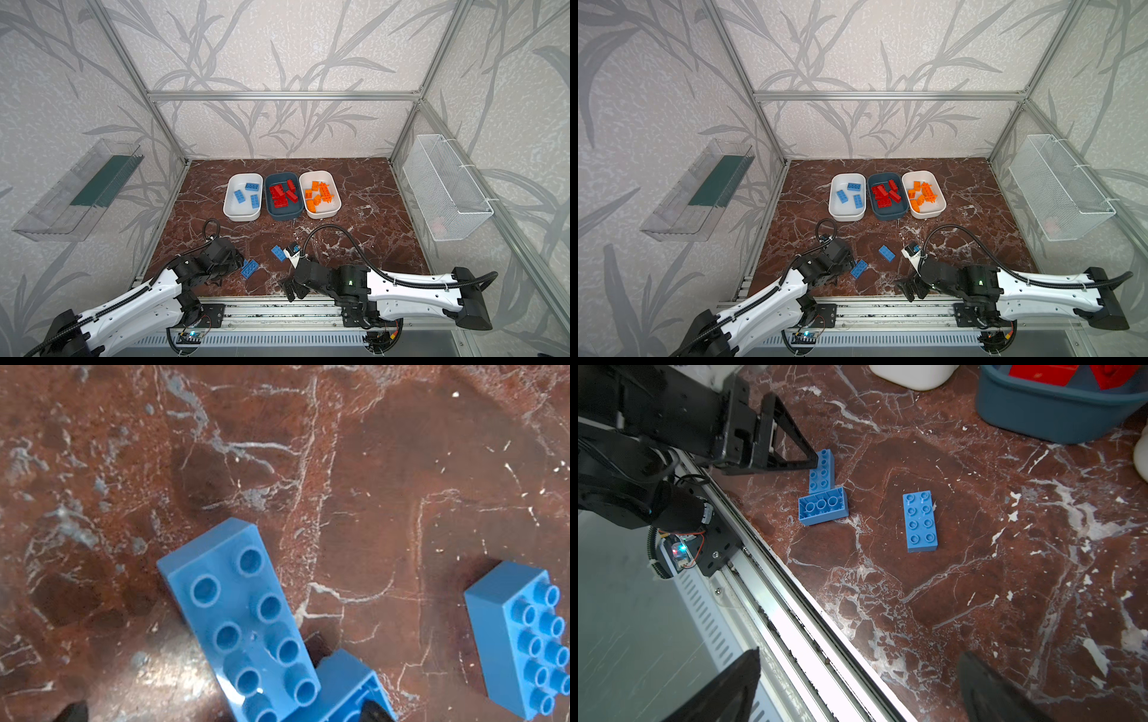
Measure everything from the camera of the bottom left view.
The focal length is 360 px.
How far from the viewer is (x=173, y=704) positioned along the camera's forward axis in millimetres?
130

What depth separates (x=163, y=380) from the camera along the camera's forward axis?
0.11 m

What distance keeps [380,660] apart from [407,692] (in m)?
0.03

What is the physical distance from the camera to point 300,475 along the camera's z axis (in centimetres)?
14.2

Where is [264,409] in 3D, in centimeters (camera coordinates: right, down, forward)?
(-0.8, -4.6, 13.0)

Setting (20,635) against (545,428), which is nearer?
(20,635)

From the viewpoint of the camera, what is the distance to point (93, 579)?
0.11 metres

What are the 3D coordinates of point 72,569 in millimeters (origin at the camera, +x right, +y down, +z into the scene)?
(-67, 8, 105)

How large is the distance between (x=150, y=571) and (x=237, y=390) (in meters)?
0.07

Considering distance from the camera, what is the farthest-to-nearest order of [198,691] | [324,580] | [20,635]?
[324,580] > [198,691] > [20,635]

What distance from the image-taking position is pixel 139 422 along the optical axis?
10.8 cm

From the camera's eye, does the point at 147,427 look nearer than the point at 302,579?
Yes

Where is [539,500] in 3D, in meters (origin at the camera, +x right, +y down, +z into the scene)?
(0.131, -0.022, 0.218)

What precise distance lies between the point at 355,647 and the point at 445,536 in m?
0.07

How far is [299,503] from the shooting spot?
0.14m

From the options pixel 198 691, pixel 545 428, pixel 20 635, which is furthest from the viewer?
pixel 545 428

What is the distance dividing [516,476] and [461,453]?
42mm

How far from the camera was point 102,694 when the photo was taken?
11.7 cm

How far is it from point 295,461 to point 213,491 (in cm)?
3.5

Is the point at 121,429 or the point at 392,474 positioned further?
the point at 392,474

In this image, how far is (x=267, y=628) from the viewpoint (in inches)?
4.82

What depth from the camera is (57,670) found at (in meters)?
0.11

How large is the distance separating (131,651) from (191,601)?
33 mm
